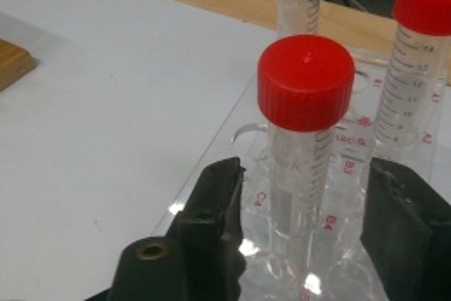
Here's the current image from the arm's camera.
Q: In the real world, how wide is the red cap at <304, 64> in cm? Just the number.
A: 1.9
